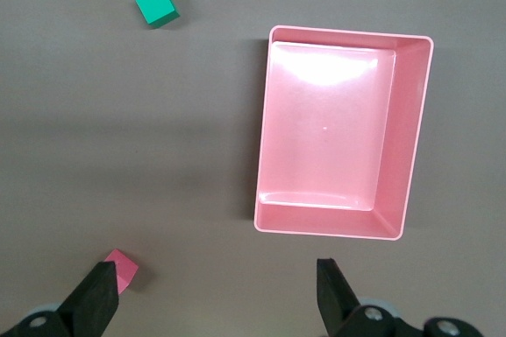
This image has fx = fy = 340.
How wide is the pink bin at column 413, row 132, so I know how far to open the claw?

10.0 in

